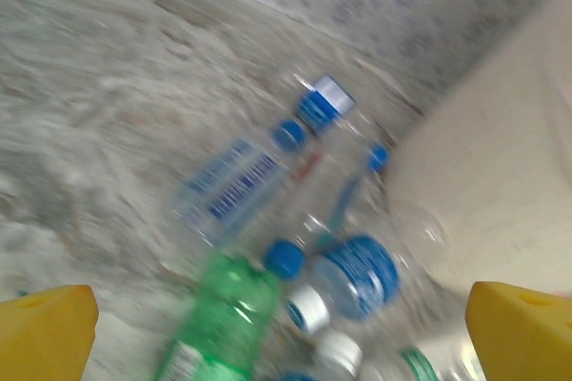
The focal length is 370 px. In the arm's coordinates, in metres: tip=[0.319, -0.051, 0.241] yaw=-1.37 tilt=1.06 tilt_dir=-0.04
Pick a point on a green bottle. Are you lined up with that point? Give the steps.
Green bottle: pixel (218, 325)
Going straight down, the gripper lands at: (171, 360)
Gap right in the image ≈ 0.026 m
Gap up in the image ≈ 0.021 m
Image right, in the arm's axes = (cos(yaw), sin(yaw)) = (cos(-1.37), sin(-1.37)) = (0.199, -0.980)
Image up, in the arm's axes = (-sin(yaw), cos(yaw)) = (0.980, 0.199)
Move = gap right × image right + gap up × image up = 0.026 × (0.199, -0.980) + 0.021 × (0.980, 0.199) = (0.026, -0.021) m
Target = tip + move = (0.319, -0.051) + (0.026, -0.021) = (0.345, -0.072) m
Distance to move = √(0.026² + (-0.021)²) = 0.033 m
Lined up (within 0.02 m)? 0.033 ≥ 0.02, so no
